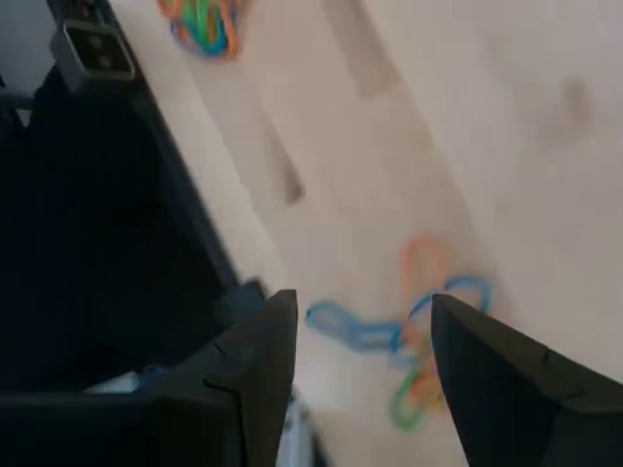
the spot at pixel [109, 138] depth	662 millimetres.
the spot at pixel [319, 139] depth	276 millimetres.
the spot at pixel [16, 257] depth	663 millimetres.
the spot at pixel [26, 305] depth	656 millimetres.
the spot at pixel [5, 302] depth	636 millimetres.
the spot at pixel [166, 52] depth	328 millimetres.
